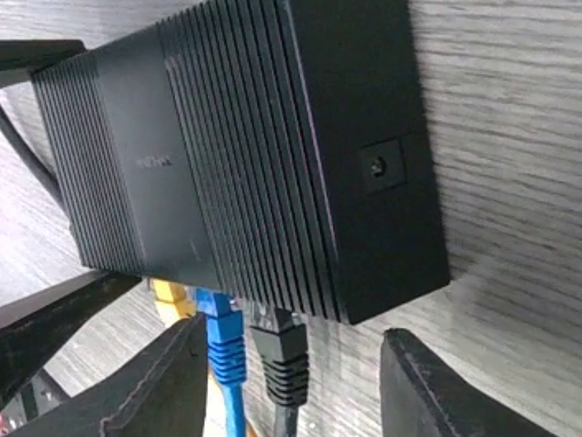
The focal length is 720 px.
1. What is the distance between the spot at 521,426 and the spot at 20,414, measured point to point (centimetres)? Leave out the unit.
45.6
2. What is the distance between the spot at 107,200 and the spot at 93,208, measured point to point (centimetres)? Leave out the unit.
1.3
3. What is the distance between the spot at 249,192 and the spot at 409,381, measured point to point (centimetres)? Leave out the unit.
6.1
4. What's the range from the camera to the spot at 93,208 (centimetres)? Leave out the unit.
22.4
